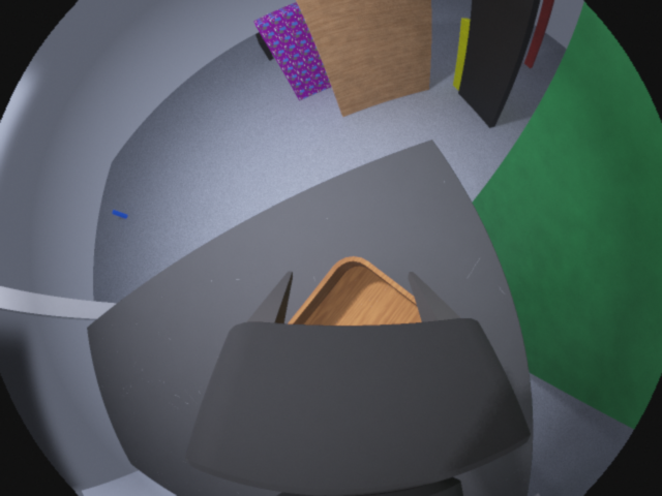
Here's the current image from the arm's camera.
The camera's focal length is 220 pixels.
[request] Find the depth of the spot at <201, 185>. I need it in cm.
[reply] 162.6 centimeters, roughly.
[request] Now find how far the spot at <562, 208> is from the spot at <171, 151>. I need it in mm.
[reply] Just about 3146 millimeters.
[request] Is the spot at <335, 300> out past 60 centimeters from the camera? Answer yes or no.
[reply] No.
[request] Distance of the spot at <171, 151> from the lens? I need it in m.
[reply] It's roughly 1.979 meters from the lens.
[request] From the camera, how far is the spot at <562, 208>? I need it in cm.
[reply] It's roughly 27.7 centimeters from the lens.
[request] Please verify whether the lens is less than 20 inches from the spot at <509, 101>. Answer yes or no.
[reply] No.
